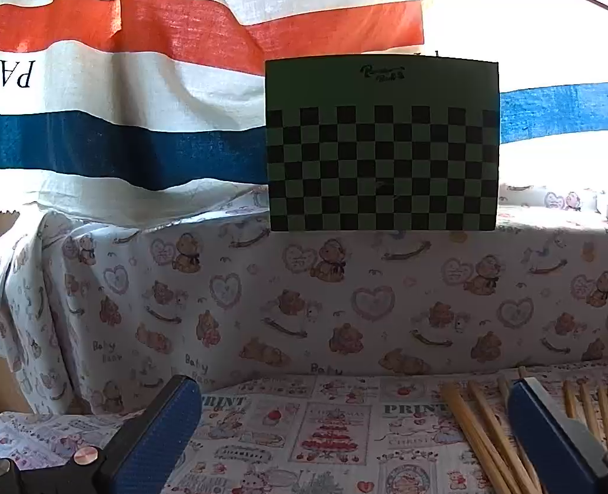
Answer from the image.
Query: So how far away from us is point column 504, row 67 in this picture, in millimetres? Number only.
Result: 339
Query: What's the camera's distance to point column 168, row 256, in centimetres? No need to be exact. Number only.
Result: 32
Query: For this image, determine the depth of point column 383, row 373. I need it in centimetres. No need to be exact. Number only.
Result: 31
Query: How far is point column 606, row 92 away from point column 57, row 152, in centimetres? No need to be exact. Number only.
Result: 62
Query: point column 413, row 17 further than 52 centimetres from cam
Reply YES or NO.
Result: NO
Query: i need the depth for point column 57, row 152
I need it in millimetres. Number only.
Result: 305
